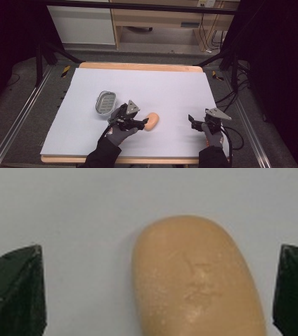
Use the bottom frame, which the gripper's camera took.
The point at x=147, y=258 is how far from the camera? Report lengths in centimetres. 18.2 cm
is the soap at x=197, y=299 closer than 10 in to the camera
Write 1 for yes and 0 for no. 1
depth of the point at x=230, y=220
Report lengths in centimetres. 22.4 cm
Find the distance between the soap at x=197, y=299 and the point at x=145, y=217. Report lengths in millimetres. 73 mm
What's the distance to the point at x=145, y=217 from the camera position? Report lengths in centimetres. 22.2 cm
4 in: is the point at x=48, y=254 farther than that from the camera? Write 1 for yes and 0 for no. 1
